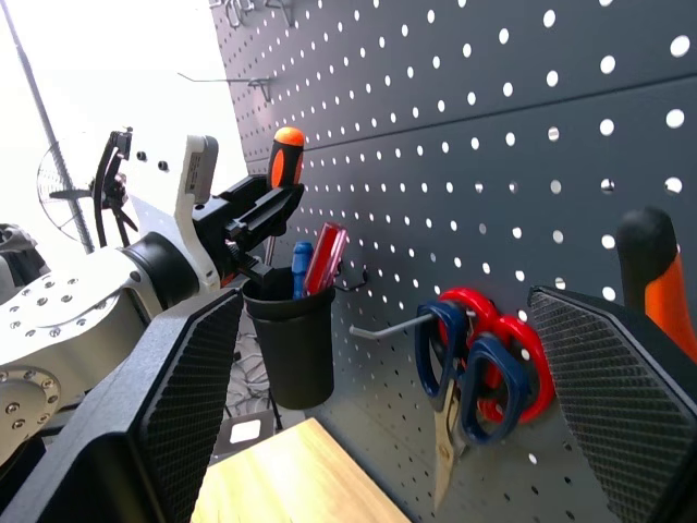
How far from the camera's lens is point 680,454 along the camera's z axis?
61 millimetres

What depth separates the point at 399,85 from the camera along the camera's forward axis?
26.3cm

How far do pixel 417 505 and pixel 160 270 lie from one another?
1.113 feet

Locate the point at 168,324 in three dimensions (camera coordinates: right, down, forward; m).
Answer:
(-0.032, 0.012, 0.080)

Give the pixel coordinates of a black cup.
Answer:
(290, 339)

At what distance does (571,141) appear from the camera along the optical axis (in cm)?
17.4

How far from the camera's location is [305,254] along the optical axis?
14.48 inches

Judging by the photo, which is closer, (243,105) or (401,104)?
(401,104)

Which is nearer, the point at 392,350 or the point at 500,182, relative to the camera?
the point at 500,182

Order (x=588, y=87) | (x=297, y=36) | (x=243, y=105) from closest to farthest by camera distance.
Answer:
(x=588, y=87)
(x=297, y=36)
(x=243, y=105)

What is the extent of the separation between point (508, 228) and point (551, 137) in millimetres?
50

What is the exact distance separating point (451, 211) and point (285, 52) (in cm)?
25.8

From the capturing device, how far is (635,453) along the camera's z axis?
0.228ft

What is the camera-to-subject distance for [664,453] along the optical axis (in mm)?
63

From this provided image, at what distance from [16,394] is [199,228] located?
12.3 cm

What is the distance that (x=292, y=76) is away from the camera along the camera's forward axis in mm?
405

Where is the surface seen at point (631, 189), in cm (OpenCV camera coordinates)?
(10.9, -2.7, 16.0)

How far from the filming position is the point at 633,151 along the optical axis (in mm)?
155
